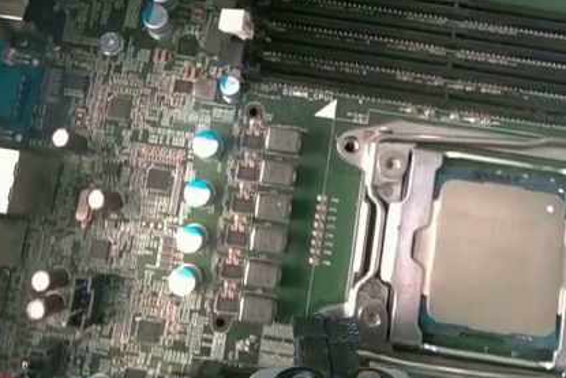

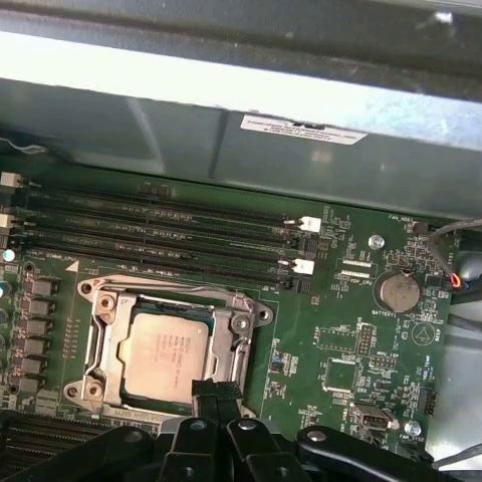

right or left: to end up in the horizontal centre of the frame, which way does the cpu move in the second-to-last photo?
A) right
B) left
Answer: B
